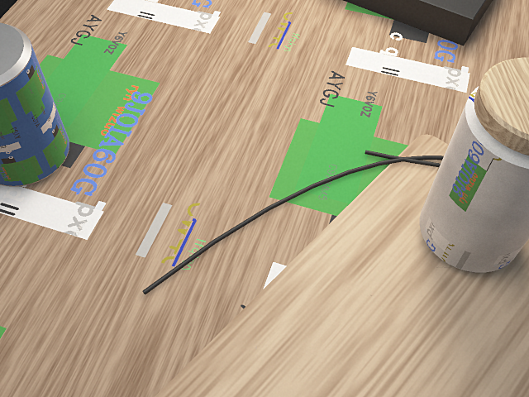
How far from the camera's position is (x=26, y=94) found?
408mm

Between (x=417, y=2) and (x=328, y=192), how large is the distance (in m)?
0.23

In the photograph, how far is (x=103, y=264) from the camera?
0.43 meters

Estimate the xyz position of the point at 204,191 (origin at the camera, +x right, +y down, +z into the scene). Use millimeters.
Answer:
(-49, -6, 469)

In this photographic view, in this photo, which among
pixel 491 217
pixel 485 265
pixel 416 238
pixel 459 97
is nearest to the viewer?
pixel 491 217

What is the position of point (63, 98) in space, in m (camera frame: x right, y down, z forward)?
(-0.183, -0.091, 0.527)

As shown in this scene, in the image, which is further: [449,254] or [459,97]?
[459,97]

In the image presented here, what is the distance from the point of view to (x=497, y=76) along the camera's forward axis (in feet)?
1.11

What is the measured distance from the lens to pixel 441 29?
57.5 centimetres

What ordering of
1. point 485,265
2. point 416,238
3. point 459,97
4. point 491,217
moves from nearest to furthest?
1. point 491,217
2. point 485,265
3. point 416,238
4. point 459,97

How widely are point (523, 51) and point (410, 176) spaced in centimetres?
20.7

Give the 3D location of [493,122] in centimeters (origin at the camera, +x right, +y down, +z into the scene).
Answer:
(12.8, -4.2, 32.4)

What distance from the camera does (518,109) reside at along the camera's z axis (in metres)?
0.32

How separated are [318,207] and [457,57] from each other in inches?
9.07

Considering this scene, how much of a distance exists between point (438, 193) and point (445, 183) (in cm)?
1.6

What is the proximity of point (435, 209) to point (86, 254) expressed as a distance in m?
0.26

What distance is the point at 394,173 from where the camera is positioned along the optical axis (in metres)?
0.48

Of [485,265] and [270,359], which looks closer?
[270,359]

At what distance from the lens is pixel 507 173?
0.34m

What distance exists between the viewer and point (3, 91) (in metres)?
0.39

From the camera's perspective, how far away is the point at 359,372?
1.263 ft

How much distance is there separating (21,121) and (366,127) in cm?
28.1

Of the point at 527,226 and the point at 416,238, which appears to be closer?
the point at 527,226
